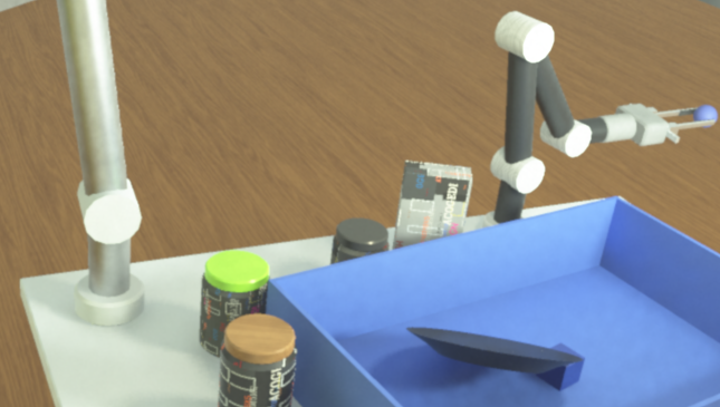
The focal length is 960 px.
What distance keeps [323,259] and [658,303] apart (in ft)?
1.63

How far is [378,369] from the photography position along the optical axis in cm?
120.4

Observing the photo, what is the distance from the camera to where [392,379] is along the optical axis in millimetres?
1188

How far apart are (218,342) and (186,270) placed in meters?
0.22

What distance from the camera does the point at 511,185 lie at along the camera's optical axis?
1490 millimetres

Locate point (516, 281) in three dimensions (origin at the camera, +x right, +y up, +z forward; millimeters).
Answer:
(227, -114, 1408)

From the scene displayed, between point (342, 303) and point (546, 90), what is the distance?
1.599ft

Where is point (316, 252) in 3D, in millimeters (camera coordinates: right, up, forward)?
(-66, -74, 1453)

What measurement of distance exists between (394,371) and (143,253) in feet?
5.85

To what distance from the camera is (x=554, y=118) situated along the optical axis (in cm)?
152.6

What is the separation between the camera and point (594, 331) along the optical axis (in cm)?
133.8

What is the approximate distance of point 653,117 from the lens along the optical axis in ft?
5.41

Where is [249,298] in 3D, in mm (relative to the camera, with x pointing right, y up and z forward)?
(-132, -113, 1148)

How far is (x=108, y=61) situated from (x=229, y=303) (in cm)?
31.5

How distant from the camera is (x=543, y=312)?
4.486ft

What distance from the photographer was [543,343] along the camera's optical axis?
51.06 inches

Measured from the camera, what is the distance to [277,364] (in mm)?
1005
